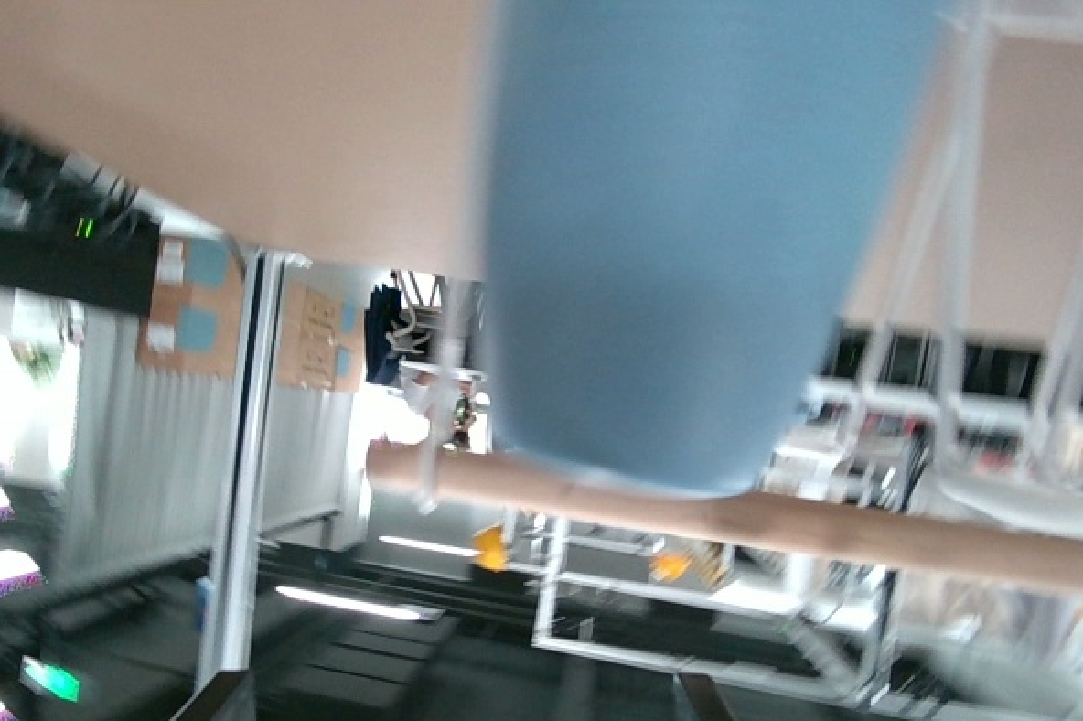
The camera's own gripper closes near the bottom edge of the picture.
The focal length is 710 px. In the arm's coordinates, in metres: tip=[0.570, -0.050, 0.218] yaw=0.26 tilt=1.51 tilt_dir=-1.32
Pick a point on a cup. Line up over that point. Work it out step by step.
Cup: pixel (686, 238)
Where the gripper would land: (504, 449)
Error right in the image ≈ 0.023 m
Error up in the image ≈ 0.052 m
Image right, in the arm's axes = (cos(yaw), sin(yaw)) = (cos(0.26), sin(0.26)) = (0.966, 0.257)
Image up, in the arm's axes = (-sin(yaw), cos(yaw)) = (-0.257, 0.966)
Move = error right × image right + error up × image up = 0.023 × (0.966, 0.257) + 0.052 × (-0.257, 0.966) = (0.009, 0.056) m
New position = tip + move = (0.570, -0.050) + (0.009, 0.056) = (0.579, 0.006) m
Length of the move = √(0.009² + 0.056²) = 0.057 m
Lined up before moving (within 0.02 m)? 0.057 ≥ 0.02, so no
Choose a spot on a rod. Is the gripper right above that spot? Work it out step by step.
Rod: pixel (906, 531)
Where the gripper would land: (504, 449)
Error right in the image ≈ 0.094 m
Error up in the image ≈ 0.000 m
Image right, in the arm's axes = (cos(yaw), sin(yaw)) = (cos(0.26), sin(0.26)) = (0.966, 0.257)
Image up, in the arm's axes = (-sin(yaw), cos(yaw)) = (-0.257, 0.966)
Move = error right × image right + error up × image up = 0.094 × (0.966, 0.257) + 0.000 × (-0.257, 0.966) = (0.091, 0.024) m
New position = tip + move = (0.570, -0.050) + (0.091, 0.024) = (0.661, -0.026) m
Length of the move = √(0.091² + 0.024²) = 0.094 m
Lined up (within 0.02 m)? 0.094 ≥ 0.02, so no
